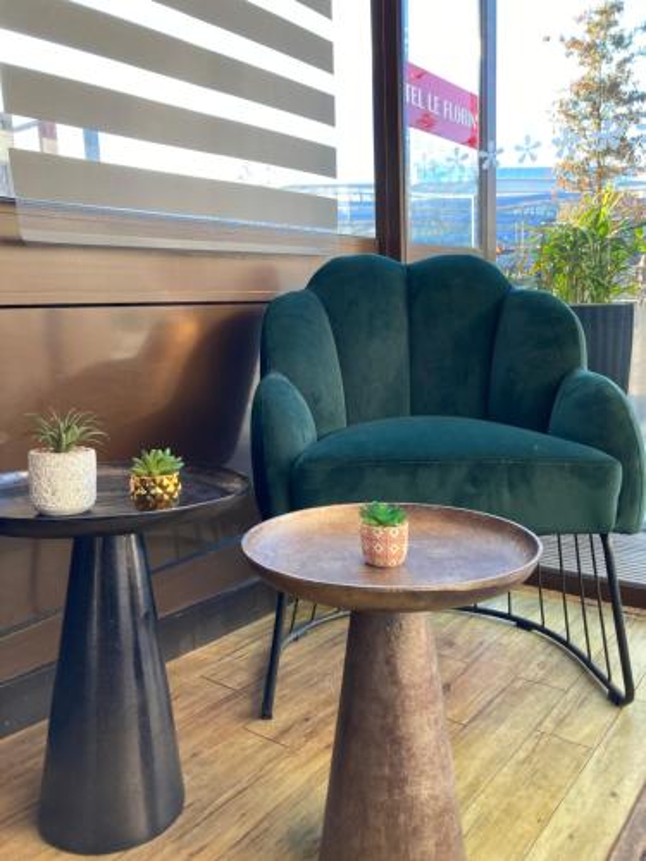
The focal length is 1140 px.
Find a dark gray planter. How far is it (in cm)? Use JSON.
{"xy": [608, 338], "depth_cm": 245.6}
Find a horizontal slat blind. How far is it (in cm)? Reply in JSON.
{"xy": [162, 192], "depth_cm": 204.7}
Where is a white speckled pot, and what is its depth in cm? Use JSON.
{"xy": [62, 481], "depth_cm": 155.3}
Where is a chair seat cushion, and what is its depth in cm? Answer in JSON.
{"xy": [462, 472], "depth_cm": 188.7}
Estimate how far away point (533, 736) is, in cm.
184.0
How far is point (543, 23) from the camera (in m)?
2.528
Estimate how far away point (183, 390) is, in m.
2.129
